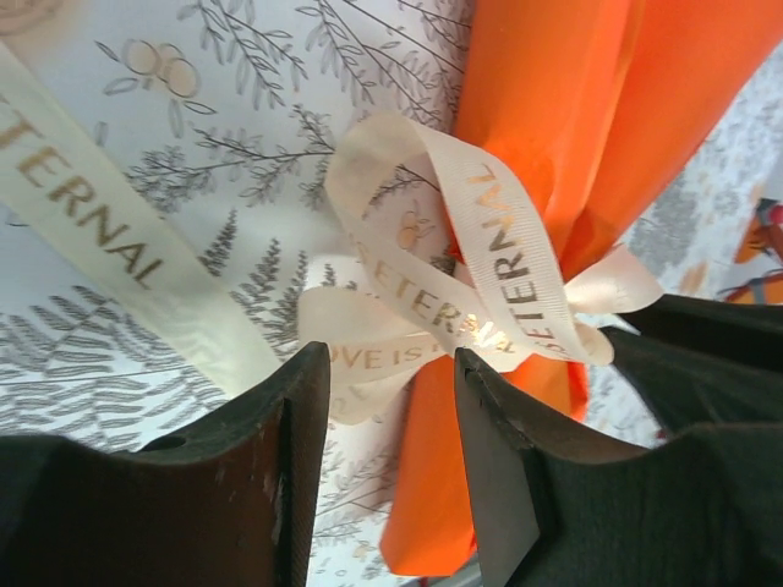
When the cream fabric ribbon @ [509, 311] is dragged toward the photo's centre, which side of it trails, right or left?
a) left
b) right
b) right
After spinning the image half a turn, is the cream fabric ribbon @ [509, 311] on the right-hand side?
a) yes
b) no
b) no
